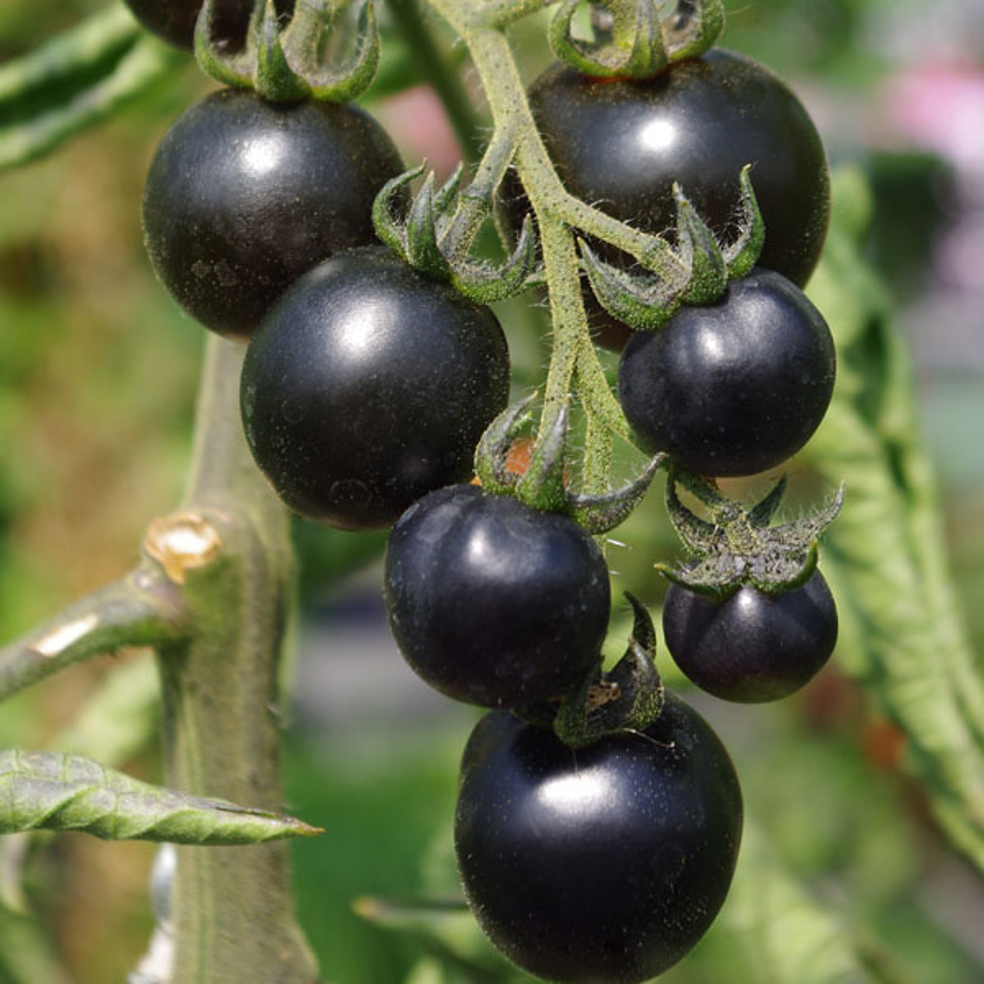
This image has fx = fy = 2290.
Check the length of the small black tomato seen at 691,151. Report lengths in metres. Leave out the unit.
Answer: 0.035
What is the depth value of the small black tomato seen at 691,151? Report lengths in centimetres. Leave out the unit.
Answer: 25.4
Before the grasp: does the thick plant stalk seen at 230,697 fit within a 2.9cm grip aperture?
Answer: Yes
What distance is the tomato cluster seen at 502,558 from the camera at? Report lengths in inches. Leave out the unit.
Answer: 8.8
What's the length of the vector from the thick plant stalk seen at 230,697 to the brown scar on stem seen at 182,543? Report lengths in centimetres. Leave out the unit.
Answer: 2.1
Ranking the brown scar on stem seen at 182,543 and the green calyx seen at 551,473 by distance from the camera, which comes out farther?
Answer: brown scar on stem
